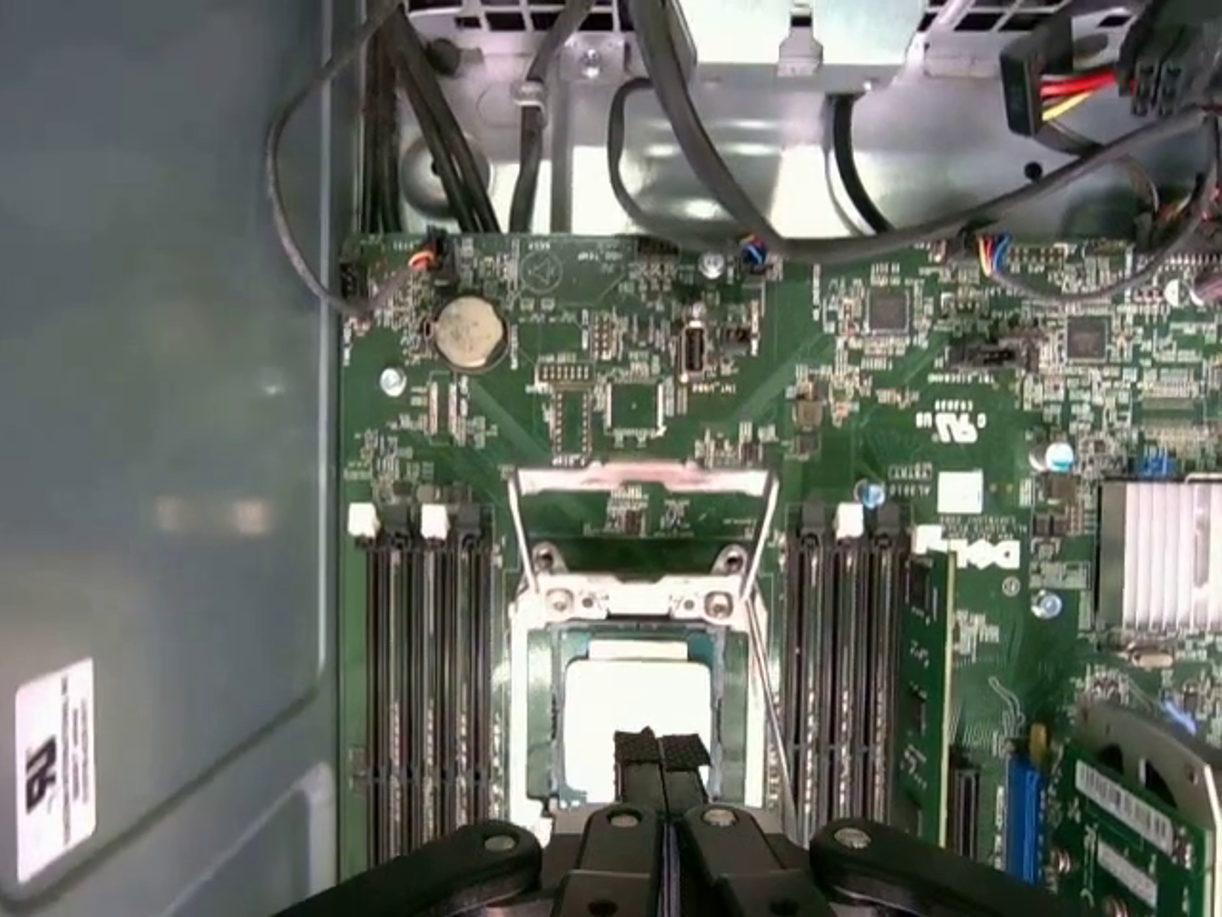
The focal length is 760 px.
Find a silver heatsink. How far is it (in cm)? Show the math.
Location: (1159, 539)
Edges: (1159, 482), (1159, 631)
Span in the image = 631 − 482 = 149 px
Real span ≈ 4.3 cm
Depth = focal length × real span ÷ span in the image = 760 × 4.3 ÷ 149 = 21.9 cm
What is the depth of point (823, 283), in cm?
22.2
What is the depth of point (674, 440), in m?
0.224
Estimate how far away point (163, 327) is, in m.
0.145
